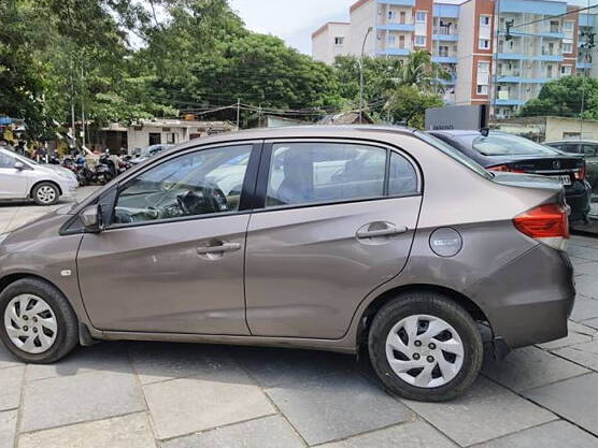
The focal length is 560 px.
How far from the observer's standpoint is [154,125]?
143ft

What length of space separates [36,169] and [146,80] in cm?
3020

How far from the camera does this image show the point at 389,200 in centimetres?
319

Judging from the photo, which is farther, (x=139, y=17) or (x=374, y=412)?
(x=139, y=17)

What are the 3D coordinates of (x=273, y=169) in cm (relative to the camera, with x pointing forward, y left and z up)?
(339, 15, 33)

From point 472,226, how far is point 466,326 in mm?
541

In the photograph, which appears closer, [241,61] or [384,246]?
[384,246]

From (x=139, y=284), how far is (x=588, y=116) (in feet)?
26.6

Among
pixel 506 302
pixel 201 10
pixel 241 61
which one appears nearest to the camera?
pixel 506 302

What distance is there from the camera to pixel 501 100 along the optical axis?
31.2 meters

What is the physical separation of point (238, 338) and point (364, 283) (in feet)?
2.83

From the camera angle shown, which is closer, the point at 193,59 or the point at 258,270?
the point at 258,270

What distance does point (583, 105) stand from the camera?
9185 millimetres

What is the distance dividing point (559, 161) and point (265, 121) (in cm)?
3808

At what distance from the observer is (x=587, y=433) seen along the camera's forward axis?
2883mm

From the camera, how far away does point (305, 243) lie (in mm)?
3190

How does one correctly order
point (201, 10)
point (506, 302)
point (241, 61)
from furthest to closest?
1. point (241, 61)
2. point (201, 10)
3. point (506, 302)

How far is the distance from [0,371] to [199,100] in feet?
149

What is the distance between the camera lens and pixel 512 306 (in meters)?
3.05

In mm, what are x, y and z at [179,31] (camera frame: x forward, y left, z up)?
(14446, 3115, 4999)

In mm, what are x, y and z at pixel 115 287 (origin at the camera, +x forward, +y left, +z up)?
(3503, 1150, -398)

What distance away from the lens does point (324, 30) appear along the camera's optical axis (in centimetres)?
7384

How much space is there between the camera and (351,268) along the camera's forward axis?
10.3ft
